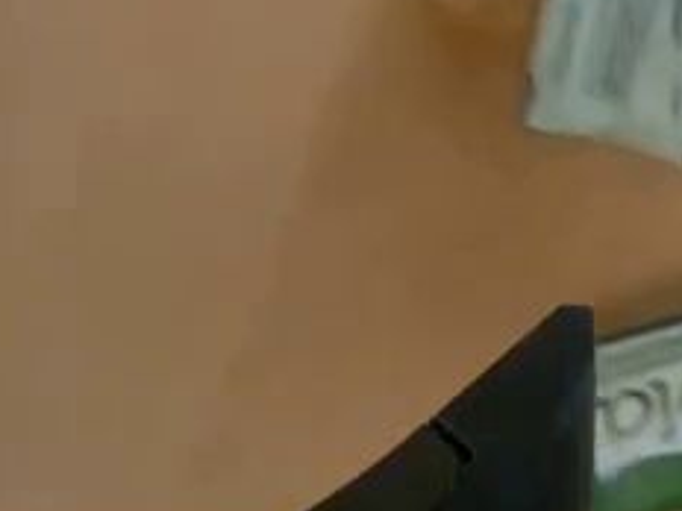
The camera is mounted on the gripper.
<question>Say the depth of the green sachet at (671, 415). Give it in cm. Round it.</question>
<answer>roughly 16 cm</answer>
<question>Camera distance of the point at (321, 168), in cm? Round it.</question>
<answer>roughly 15 cm</answer>
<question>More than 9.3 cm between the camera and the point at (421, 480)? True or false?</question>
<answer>false</answer>
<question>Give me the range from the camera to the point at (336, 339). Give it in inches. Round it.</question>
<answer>roughly 6 in</answer>
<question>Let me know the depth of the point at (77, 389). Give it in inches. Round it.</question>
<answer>roughly 6 in</answer>
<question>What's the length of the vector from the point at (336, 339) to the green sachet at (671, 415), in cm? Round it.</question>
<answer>roughly 6 cm</answer>
